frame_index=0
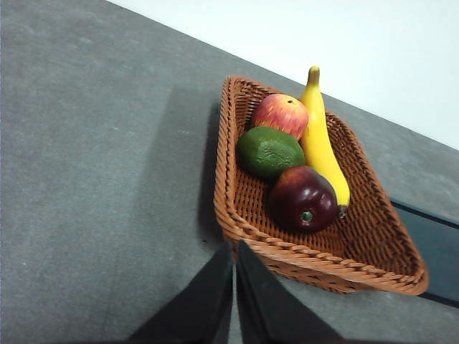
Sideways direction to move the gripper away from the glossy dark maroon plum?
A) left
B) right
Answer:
A
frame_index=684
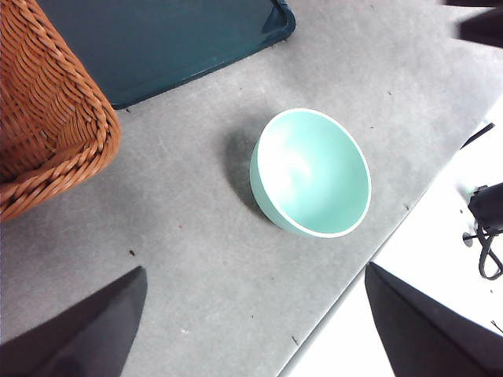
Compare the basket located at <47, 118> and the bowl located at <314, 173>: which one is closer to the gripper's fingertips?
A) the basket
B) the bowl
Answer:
A
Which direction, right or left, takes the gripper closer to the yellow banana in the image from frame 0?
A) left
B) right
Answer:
B
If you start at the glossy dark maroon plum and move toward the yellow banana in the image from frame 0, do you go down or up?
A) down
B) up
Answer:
B
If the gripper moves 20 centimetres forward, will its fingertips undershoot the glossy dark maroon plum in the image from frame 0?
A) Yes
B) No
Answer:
B
